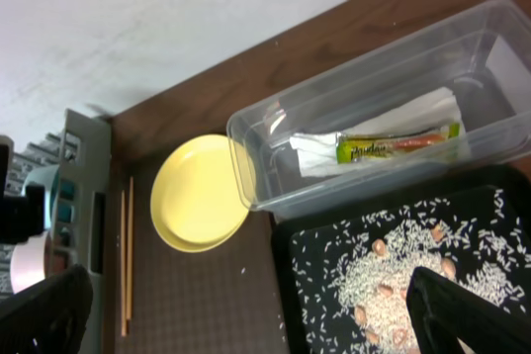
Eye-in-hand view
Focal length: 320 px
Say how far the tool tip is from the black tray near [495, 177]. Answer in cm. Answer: 36.5
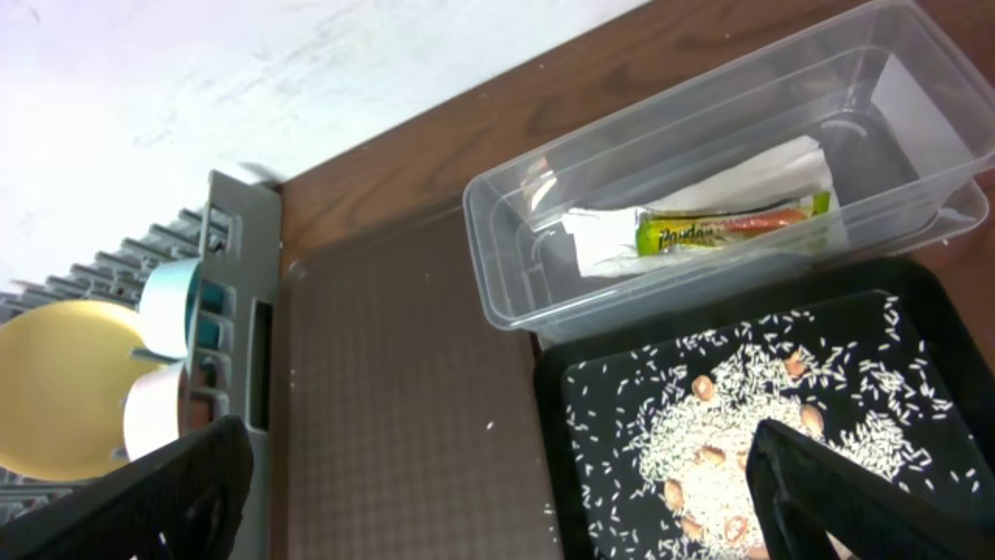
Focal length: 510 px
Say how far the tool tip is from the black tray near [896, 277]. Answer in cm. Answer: 36.6
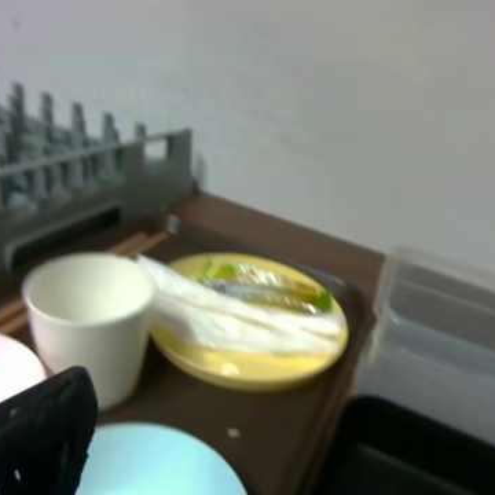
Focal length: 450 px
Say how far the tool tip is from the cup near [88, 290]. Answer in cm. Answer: 26.0
